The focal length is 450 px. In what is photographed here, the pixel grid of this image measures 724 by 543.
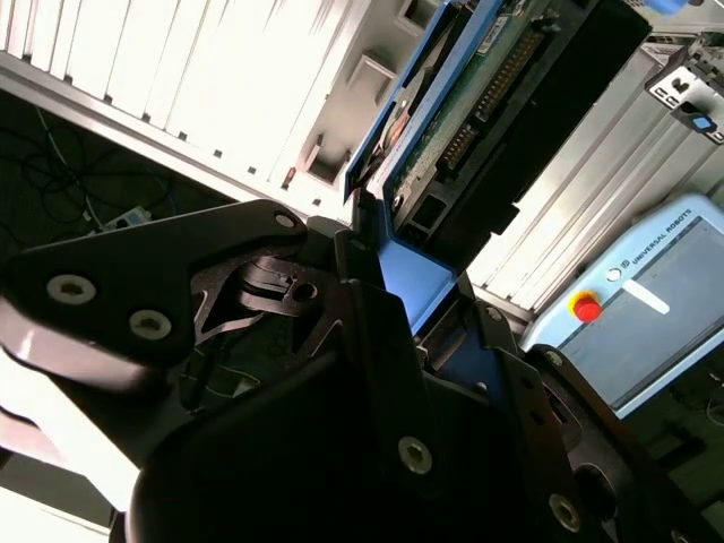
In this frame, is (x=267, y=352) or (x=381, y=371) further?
(x=267, y=352)

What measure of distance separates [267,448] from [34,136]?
1.581m

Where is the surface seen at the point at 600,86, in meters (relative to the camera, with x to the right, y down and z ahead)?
(0.059, -0.045, 0.109)

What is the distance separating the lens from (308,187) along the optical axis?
0.508 metres

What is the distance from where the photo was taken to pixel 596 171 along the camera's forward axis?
506 mm

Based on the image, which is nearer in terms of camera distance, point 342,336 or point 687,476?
point 342,336

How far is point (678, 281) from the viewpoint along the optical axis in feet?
1.768

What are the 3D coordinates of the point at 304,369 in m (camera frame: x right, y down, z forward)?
(-0.010, 0.018, 0.082)

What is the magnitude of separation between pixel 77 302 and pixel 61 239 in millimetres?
1639

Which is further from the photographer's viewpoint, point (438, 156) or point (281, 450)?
point (438, 156)

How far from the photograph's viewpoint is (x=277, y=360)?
5.577 ft

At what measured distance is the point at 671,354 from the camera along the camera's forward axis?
0.594 meters

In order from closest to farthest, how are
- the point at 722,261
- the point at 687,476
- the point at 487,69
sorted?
the point at 487,69 < the point at 722,261 < the point at 687,476

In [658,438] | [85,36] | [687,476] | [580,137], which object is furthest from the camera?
[687,476]

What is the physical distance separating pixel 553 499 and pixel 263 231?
7.7 centimetres

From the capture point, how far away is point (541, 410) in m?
0.092

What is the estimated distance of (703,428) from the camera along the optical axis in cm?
190.4

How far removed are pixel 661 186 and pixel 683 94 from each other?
0.675 feet

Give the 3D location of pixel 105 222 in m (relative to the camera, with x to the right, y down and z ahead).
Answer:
(-0.807, -0.149, 1.405)

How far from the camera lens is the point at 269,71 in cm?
44.8

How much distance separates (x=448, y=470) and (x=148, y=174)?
147.1 cm

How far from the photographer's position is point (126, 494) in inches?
2.56

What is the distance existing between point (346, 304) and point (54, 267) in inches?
2.06
